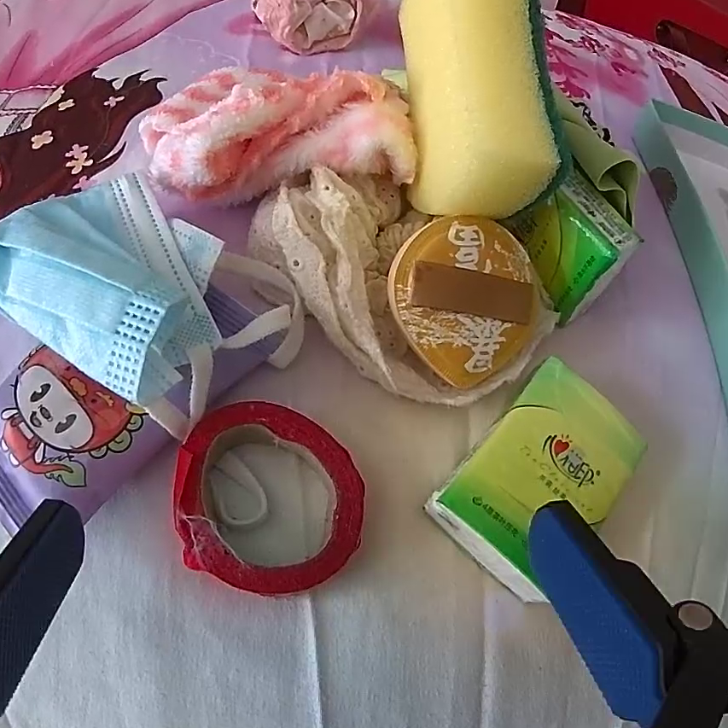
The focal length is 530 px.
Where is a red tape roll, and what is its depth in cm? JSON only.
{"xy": [204, 551], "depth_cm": 13.4}
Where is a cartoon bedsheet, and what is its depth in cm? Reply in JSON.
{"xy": [398, 717], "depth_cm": 12.4}
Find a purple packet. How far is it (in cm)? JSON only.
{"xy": [48, 436], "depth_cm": 13.7}
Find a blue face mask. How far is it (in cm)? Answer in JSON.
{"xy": [90, 270], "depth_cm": 13.1}
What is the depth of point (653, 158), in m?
0.23
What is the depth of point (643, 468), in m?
0.16
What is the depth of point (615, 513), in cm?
15.3
